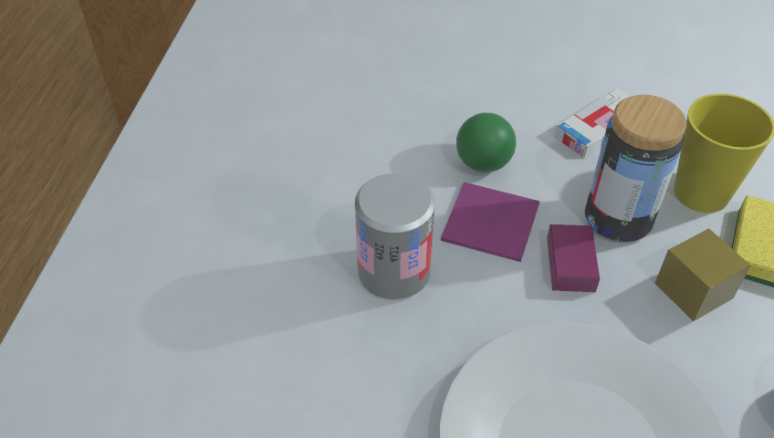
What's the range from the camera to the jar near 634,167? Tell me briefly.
Somewhere near 77.6 centimetres.
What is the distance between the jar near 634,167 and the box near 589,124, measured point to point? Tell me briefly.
~18.8 centimetres
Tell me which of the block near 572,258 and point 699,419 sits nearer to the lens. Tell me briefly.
Point 699,419 is nearer the lens.
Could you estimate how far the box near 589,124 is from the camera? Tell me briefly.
Depth: 95.3 centimetres.
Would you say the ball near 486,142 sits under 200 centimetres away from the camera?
yes
